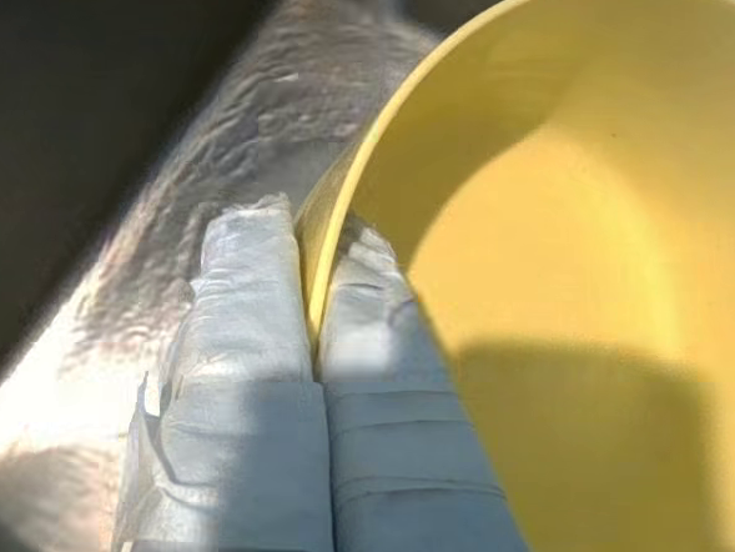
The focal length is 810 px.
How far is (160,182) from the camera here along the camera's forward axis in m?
0.474

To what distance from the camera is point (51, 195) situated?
392 millimetres

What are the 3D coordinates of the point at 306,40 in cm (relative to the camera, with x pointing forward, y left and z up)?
(50.7, 4.0, 14.8)

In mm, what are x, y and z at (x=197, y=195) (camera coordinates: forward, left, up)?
(476, 103, 49)

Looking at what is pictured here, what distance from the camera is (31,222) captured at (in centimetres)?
38.9

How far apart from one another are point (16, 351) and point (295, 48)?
25.2 centimetres

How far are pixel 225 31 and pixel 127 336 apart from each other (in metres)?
0.191

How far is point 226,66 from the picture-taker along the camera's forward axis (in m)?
0.494

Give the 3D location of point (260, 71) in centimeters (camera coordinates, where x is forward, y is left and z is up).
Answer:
(50.1, 6.8, 12.8)

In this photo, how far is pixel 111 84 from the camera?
39.4 centimetres

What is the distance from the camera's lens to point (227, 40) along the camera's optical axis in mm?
483

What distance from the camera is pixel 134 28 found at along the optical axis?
0.388 meters

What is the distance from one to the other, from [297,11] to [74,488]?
32.1cm

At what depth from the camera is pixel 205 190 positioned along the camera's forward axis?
0.478 m

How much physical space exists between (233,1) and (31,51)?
167 mm

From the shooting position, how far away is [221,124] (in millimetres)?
489
